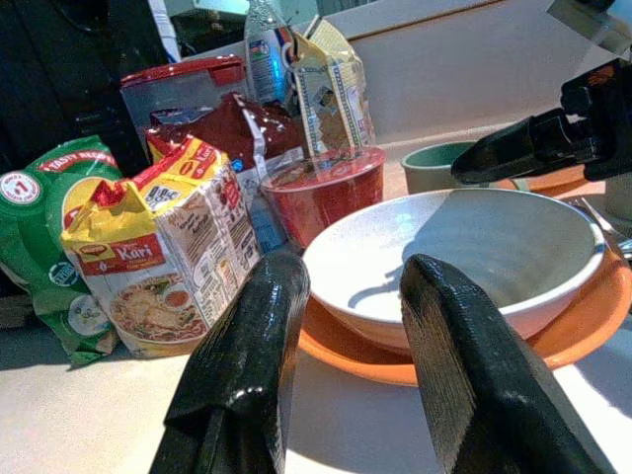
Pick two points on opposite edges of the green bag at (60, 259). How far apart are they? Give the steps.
Actual size: about 17.3 cm
Edge pixels: (60, 145), (60, 343)
Size in the image = 343 - 145 = 198 px
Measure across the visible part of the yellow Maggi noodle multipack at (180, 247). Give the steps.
Actual size: about 14.9 cm
Edge pixels: (88, 285), (249, 219)
Size in the image = sqrt((249 - 88)^2 + (285 - 219)^2) = 174 px
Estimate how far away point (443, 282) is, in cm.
7.9
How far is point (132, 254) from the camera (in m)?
0.277
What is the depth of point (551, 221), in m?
0.237
